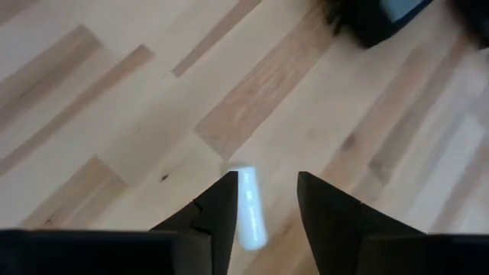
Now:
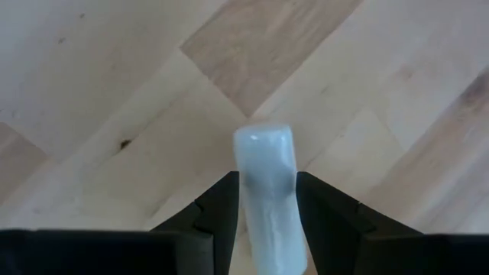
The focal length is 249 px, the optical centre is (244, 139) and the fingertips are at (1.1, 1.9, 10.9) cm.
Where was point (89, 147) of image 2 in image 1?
[147, 179]
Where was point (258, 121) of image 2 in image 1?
[233, 162]
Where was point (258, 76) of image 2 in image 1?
[231, 141]
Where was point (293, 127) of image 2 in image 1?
[253, 165]
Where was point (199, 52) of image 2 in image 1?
[201, 131]
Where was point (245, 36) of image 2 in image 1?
[224, 122]
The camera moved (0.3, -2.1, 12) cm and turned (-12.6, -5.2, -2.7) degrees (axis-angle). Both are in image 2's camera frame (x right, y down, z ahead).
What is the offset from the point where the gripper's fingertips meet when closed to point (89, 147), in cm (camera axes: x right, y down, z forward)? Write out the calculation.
Same point in image 1: (147, 179)
Lens distortion: small
Without the rotation = (147, 179) rotated by (12.6, 5.2, 2.7) degrees = (173, 120)
Disparity in x = 173 - 89 = 84 px
Pixels from centre = 173 - 244 = -71 px
Depth = (focal length × move right - pixels from centre × move ahead) / disparity = (249 × 0.3 - (-71) × 12) / 84 = (74.7 - (-852)) / 84 = 926.7 / 84 = 11.0 cm
Right of the camera = (x - centre x) × depth / focal length = (89 - 244) × 11.0 / 249 = -6.8 cm
Down from the camera = (y - centre y) × depth / focal length = (147 - 139) × 11.0 / 249 = 0.4 cm
Offset = (right, down, depth) - fingertips = (-6.8, 0.4, 11.0) - (1.1, 1.9, 10.9) = (-7.9, -1.5, 0.1) cm
Between the fingers? no
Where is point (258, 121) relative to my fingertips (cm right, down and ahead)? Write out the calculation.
Same point in image 1: (233, 162)
Lens distortion: small, but there's too little parallax to triangulate reliably
Depth by eye ≈ 12.9 cm
Right of the camera = (x - centre x) × depth / focal length = (258 - 244) × 12.9 / 249 = 0.7 cm
Down from the camera = (y - centre y) × depth / focal length = (121 - 139) × 12.9 / 249 = -0.9 cm
Offset = (right, down, depth) - fingertips = (0.7, -0.9, 12.9) - (1.1, 1.9, 10.9) = (-0.4, -2.8, 2.0) cm
Between the fingers? no
